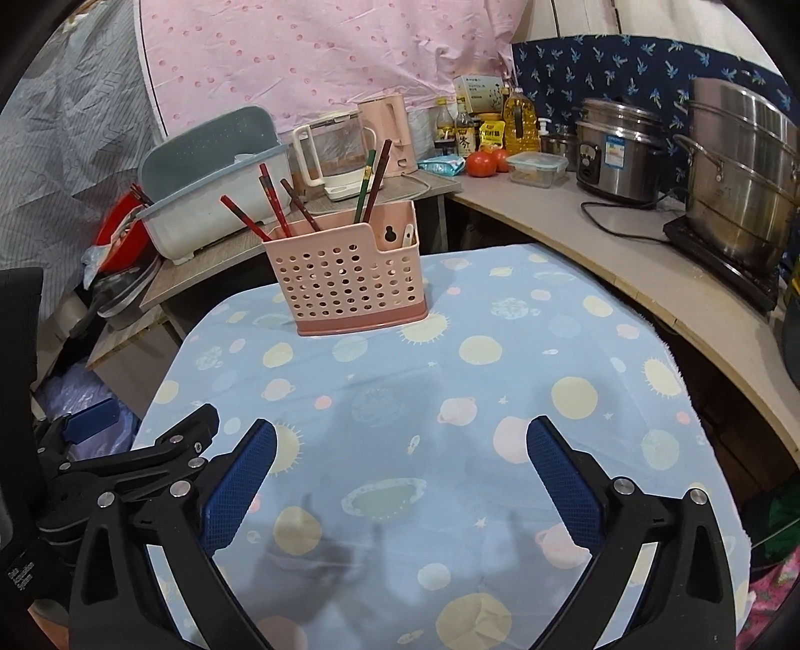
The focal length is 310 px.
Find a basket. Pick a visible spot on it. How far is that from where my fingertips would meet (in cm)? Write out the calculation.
Where the fingertips would meet: pixel (405, 422), depth ≈ 12.9 cm
Basket: pixel (351, 276), depth ≈ 36.0 cm
Ahead = object depth - fingertip depth = 36.0 - 12.9 = 23.1 cm
Right of the fingertips ≈ -6.2 cm
Down from the fingertips ≈ -10.8 cm
Distance = √(ahead² + right² + down²) = √(23.1² + (-6.2)² + (-10.8)²) = 26.2 cm
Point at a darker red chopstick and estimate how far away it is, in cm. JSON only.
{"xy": [229, 204], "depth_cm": 29.0}
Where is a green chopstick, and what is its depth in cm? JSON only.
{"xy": [365, 183], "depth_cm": 32.8}
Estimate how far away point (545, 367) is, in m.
0.314
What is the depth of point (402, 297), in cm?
38.8
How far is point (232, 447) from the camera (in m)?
0.290
